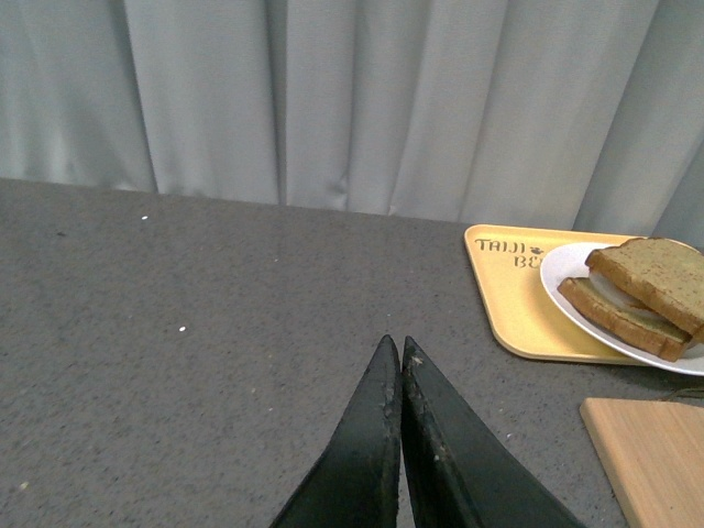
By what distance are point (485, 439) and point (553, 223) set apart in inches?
23.79

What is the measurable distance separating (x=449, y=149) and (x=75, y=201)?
0.51 meters

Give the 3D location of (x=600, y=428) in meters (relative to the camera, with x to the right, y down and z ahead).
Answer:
(0.196, 0.125, 0.344)

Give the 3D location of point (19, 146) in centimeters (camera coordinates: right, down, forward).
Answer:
(-46.6, -17.4, 61.0)

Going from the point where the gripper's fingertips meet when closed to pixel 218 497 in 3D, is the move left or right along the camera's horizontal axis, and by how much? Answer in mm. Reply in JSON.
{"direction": "left", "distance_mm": 99}

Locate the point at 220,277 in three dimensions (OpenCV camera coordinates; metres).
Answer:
(-0.144, 0.008, 0.485)

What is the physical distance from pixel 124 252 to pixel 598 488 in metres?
0.52

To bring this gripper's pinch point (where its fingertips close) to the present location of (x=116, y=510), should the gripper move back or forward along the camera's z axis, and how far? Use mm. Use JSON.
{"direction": "forward", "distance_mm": 177}

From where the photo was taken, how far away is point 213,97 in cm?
53.6

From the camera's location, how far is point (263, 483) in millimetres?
301

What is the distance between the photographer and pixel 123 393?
0.35 meters

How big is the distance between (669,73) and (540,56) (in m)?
0.15

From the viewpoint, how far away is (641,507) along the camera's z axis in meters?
0.29

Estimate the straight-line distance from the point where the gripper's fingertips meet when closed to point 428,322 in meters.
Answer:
0.35

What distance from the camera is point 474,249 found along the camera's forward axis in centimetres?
55.7

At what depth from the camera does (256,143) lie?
571mm

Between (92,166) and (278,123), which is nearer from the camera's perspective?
(278,123)

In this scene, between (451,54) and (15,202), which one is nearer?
(451,54)

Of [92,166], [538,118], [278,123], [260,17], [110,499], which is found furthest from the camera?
[92,166]

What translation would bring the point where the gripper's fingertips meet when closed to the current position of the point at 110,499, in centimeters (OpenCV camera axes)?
(-16.8, 13.1, 18.2)

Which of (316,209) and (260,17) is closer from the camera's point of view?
(260,17)

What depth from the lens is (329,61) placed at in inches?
19.48

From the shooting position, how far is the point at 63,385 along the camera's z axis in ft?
1.16

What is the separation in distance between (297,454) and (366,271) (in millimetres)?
243

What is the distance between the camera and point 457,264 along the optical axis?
1.767ft

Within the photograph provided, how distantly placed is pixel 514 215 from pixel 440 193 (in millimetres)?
108

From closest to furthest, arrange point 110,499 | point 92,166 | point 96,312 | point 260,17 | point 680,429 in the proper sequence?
point 110,499, point 680,429, point 96,312, point 260,17, point 92,166
